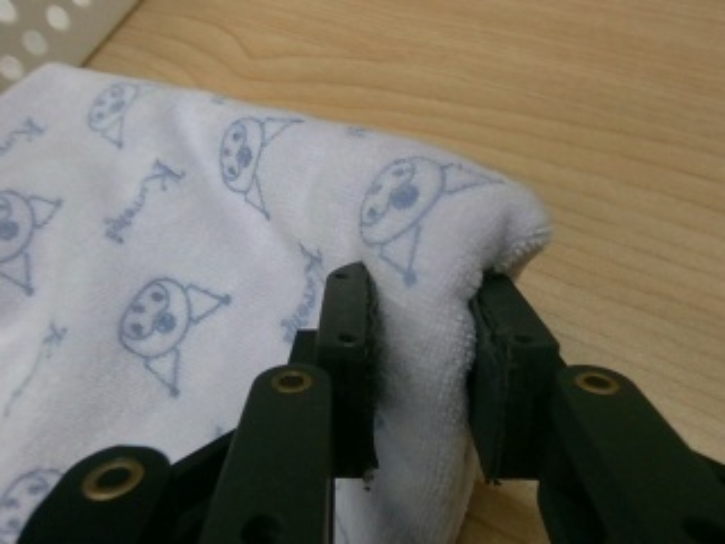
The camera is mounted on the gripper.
Checking: how far is the spot at (547,146) from my camera right now?
Options: 14.9 centimeters | 5.3 centimeters | 8.9 centimeters | 24.8 centimeters
14.9 centimeters
quick q: the spot at (220,316) under 5.4 centimeters from the cam?
Options: Yes | No
No
How much farther than the spot at (433,259) is the spot at (705,354) from the camera?
Options: 2.7 centimeters | 5.5 centimeters | 1.3 centimeters
2.7 centimeters
